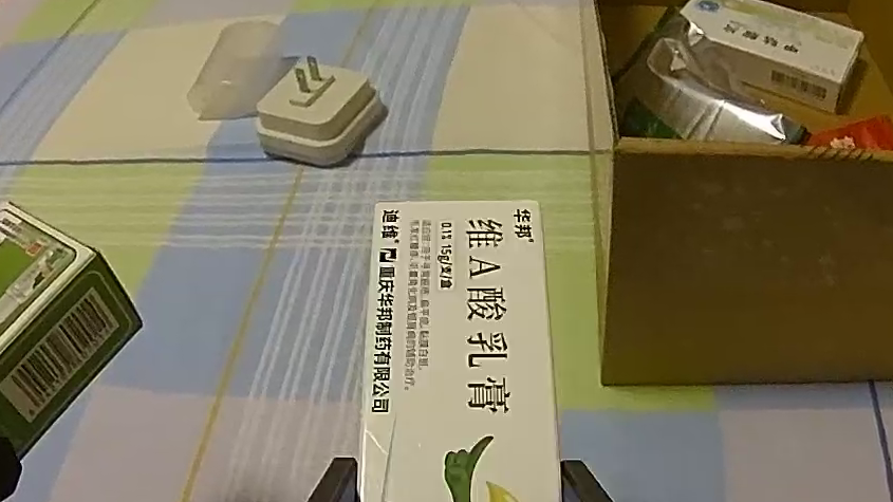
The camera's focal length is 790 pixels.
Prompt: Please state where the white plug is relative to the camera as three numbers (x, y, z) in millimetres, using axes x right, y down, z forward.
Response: (-81, -102, 447)

